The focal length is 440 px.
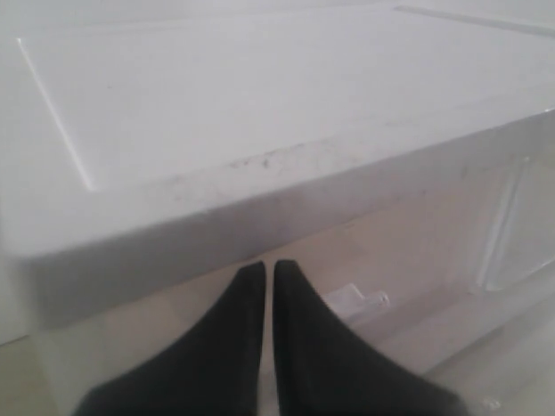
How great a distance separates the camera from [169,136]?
15.3 centimetres

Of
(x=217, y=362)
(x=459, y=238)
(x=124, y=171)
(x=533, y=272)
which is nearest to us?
(x=217, y=362)

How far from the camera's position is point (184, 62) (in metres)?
0.23

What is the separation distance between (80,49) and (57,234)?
7.81 inches

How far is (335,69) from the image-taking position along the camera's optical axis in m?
0.22

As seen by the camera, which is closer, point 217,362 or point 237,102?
point 217,362

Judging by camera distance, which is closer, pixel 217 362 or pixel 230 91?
pixel 217 362

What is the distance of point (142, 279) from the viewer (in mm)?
95

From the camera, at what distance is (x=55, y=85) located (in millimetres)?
196

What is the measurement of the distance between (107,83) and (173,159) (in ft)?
0.28

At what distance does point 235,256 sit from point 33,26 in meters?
0.26

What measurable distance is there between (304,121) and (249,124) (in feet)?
0.07

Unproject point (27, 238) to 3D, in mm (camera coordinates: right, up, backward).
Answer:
(-50, -6, -88)

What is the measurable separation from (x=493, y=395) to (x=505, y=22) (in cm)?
26.1

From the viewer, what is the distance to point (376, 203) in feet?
0.40

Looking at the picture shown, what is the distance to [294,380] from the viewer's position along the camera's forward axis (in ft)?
0.20

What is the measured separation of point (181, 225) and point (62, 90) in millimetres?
132

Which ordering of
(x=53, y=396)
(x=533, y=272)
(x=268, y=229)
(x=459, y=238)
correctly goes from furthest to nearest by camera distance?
1. (x=53, y=396)
2. (x=533, y=272)
3. (x=459, y=238)
4. (x=268, y=229)

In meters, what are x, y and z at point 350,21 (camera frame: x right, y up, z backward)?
(0.054, 0.138, -0.323)

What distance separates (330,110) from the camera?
17.6 cm

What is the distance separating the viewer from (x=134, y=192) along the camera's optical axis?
101mm

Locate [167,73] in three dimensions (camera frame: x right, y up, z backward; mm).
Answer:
(-55, 67, -216)

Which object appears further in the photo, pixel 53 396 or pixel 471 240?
pixel 53 396
